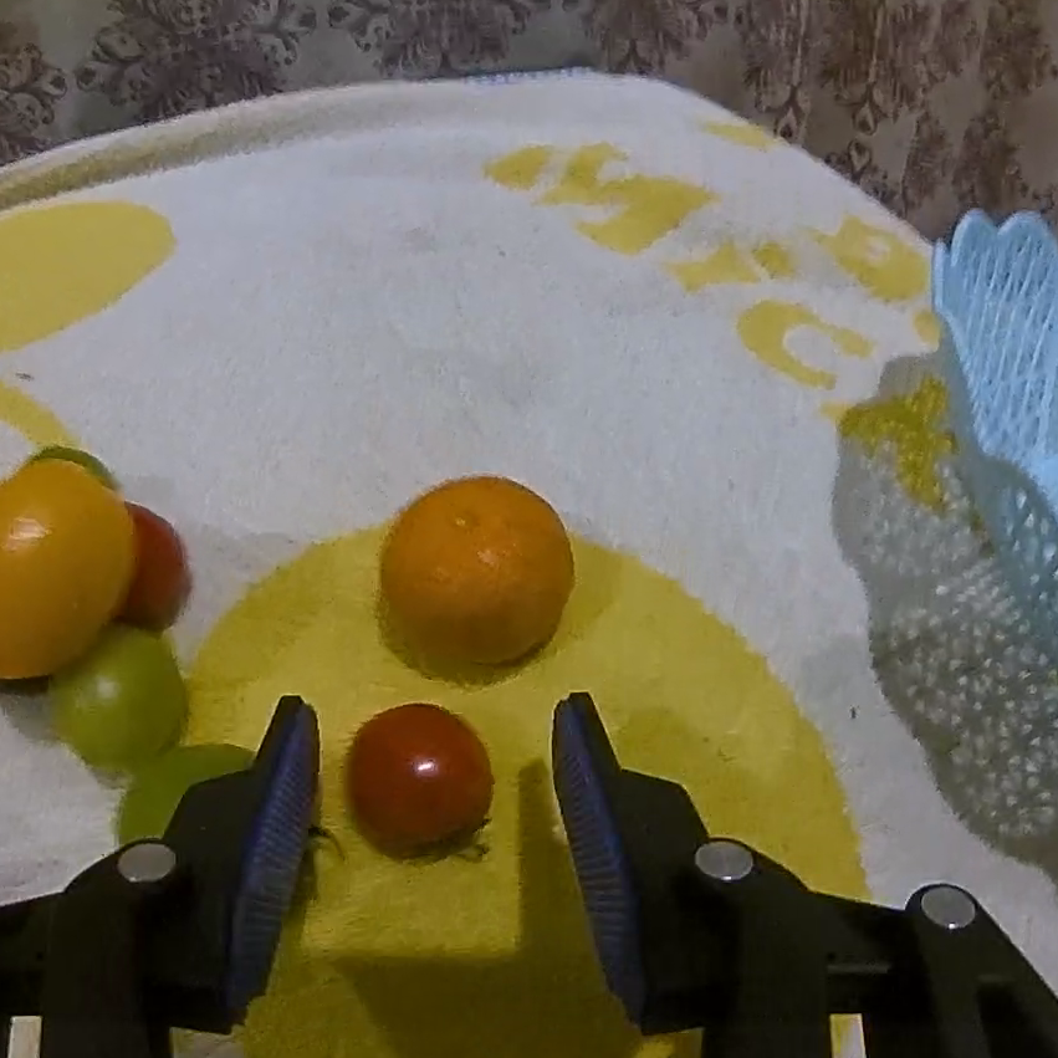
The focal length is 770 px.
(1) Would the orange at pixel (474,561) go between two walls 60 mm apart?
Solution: Yes.
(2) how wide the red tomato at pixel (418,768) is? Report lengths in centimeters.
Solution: 3 cm.
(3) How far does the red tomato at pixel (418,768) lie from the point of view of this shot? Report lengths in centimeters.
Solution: 13 cm.
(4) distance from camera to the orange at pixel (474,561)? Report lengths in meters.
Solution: 0.15 m.
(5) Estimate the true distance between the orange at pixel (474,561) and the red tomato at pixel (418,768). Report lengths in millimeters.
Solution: 41 mm.
